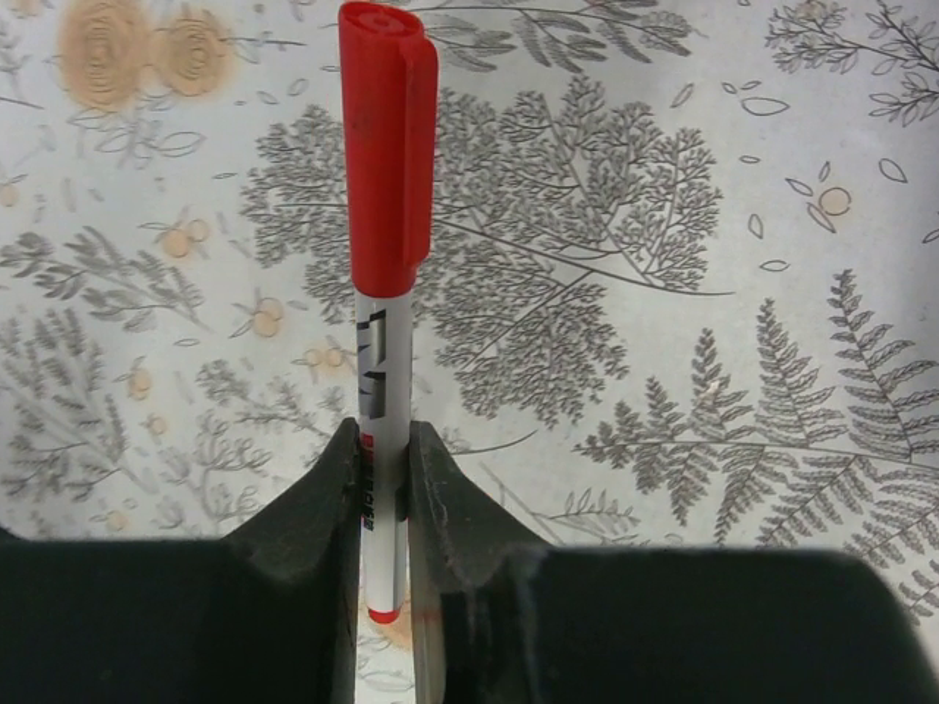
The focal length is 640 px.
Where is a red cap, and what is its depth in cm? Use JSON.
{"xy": [389, 62], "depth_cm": 8.3}
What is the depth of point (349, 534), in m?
0.09
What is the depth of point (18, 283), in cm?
27.5
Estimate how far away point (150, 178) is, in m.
0.24
